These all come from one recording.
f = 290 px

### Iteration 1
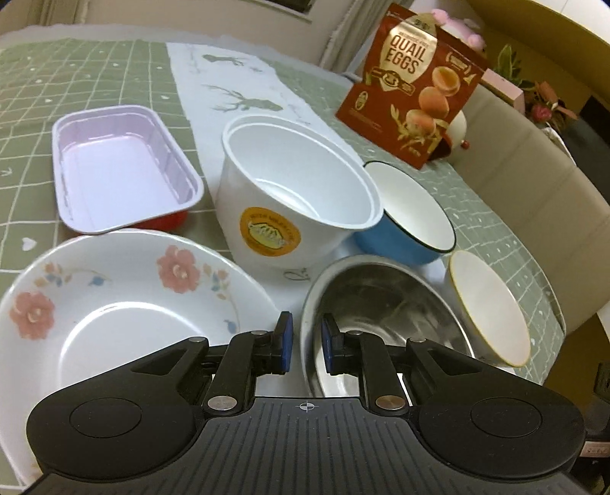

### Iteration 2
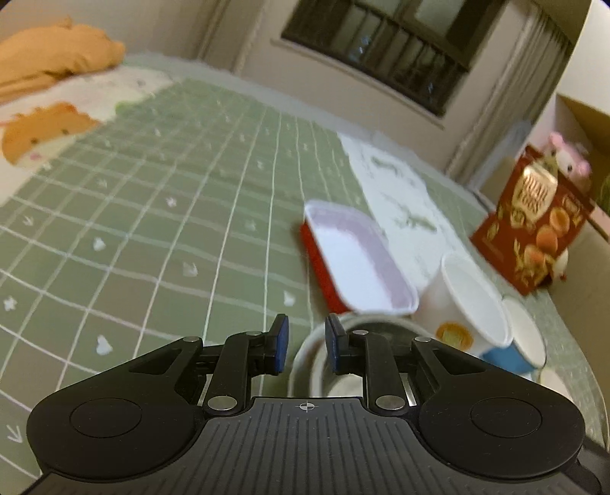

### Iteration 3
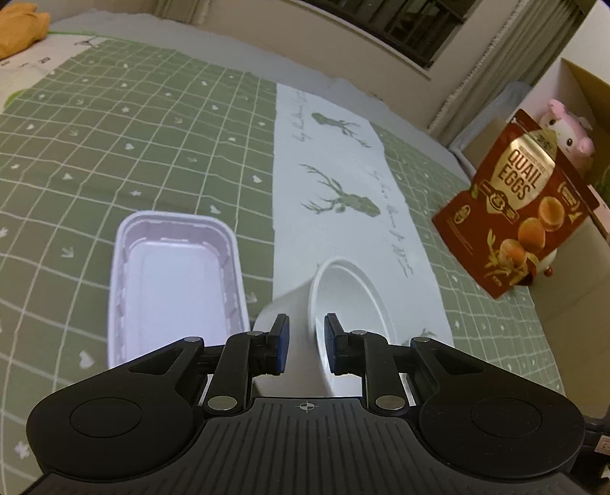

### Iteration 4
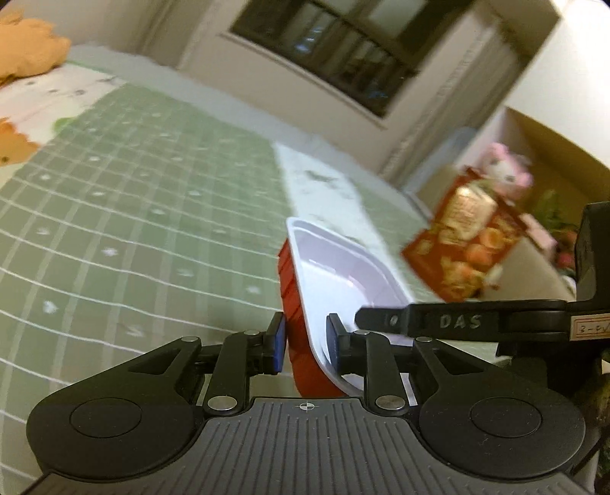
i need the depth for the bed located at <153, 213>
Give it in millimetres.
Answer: Roughly 355 millimetres.
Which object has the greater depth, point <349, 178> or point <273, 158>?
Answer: Point <349, 178> lies farther out.
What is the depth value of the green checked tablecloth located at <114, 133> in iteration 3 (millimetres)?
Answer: Approximately 301 millimetres.
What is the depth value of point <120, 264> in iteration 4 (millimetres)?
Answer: It's roughly 271 millimetres from the lens.
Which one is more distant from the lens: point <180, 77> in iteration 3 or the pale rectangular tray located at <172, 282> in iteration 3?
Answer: Point <180, 77> in iteration 3 is deeper.
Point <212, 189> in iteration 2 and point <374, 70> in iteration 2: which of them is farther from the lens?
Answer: Point <374, 70> in iteration 2.
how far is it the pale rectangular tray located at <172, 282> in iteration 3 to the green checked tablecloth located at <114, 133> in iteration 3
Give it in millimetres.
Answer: Best guess: 249 millimetres.
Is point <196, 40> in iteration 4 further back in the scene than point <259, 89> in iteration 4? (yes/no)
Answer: No
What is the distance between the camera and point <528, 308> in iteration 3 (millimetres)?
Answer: Estimated at 614 millimetres.
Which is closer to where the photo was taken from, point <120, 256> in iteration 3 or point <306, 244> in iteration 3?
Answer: Going with point <120, 256> in iteration 3.
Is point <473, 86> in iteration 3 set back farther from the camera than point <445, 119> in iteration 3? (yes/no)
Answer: No
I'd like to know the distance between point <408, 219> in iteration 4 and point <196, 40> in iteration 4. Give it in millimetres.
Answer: roughly 1662 millimetres
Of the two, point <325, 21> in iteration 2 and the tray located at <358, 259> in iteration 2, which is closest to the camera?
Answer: The tray located at <358, 259> in iteration 2 is closer to the camera.
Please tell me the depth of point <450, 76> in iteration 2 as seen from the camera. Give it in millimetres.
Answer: Somewhere near 1651 millimetres.
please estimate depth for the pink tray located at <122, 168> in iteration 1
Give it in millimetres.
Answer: I'd say 215 millimetres.
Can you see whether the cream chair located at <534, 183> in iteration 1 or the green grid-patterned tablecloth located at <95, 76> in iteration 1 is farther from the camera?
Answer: The cream chair is the more distant one.
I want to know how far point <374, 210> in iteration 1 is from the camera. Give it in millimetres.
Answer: Depth: 225 millimetres.
